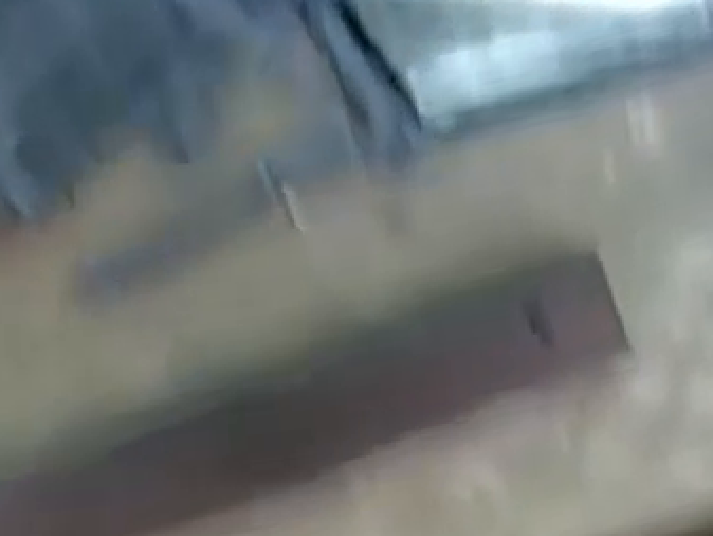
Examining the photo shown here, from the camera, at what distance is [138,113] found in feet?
1.417

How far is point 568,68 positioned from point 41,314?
18.5 cm

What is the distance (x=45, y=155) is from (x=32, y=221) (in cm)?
2.2

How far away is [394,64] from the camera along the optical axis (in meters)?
0.450

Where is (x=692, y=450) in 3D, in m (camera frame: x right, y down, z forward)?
(0.091, 0.049, 0.364)

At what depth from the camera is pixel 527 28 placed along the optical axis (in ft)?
1.500

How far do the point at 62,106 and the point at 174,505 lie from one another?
14.2 cm

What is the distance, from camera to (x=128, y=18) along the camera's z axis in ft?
1.457

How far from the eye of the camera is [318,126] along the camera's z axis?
0.433 metres

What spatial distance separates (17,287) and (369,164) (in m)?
0.111

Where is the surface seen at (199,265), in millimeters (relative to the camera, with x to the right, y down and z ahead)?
(-46, 0, 404)

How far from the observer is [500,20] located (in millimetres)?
459

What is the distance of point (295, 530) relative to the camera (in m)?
0.347

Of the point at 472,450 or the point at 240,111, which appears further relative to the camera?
the point at 240,111

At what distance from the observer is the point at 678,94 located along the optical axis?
442 millimetres

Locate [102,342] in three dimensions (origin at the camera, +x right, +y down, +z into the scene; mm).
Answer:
(-71, 21, 385)

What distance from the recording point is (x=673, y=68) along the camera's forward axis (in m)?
0.448

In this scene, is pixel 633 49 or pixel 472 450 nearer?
pixel 472 450

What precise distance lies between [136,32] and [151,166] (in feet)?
0.156
